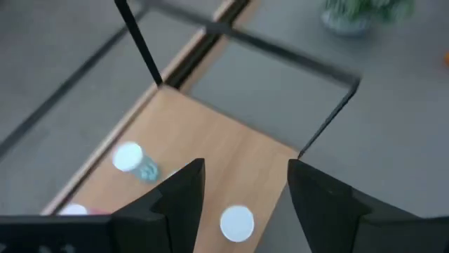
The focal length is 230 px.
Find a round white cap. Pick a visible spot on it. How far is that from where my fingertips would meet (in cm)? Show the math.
Where the fingertips would meet: pixel (247, 168), depth ≈ 11.0 cm
Round white cap: pixel (237, 218), depth ≈ 21.3 cm
Ahead = object depth - fingertip depth = 21.3 - 11.0 = 10.3 cm
Right of the fingertips ≈ 0.0 cm
Down from the fingertips ≈ 6.6 cm
Total distance = √(ahead² + right² + down²) = √(10.3² + 0.0² + 6.6²) = 12.2 cm
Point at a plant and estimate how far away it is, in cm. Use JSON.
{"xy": [389, 10], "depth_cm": 29.5}
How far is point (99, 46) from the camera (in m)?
1.522
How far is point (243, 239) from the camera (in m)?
0.202
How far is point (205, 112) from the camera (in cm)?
28.5
